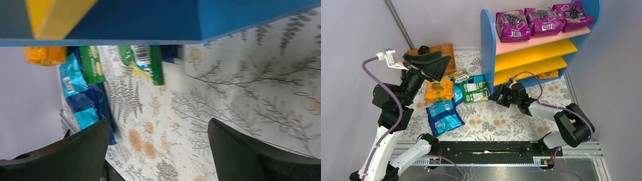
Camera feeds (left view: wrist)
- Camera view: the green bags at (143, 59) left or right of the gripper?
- left
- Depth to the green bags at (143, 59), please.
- 17.5 centimeters
